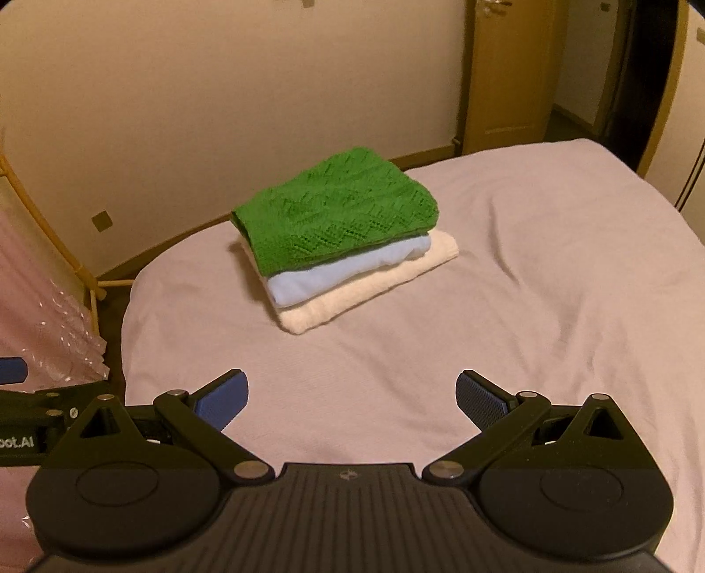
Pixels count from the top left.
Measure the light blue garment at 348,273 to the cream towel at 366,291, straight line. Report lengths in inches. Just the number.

1.9

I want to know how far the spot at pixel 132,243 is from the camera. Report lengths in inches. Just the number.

51.8

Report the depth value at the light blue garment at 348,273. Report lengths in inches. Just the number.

18.2

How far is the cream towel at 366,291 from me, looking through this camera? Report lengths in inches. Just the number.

19.5

